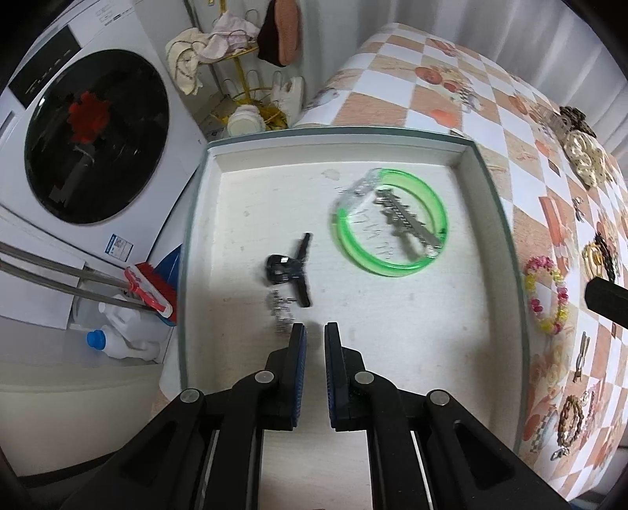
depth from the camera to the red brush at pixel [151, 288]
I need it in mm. 579 millimeters
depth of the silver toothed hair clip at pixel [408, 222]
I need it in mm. 151 millimeters
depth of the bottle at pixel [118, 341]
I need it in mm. 523 millimeters
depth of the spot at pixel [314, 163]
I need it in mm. 179 millimeters
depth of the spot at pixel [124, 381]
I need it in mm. 445 millimeters
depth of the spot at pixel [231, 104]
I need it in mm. 978 millimeters
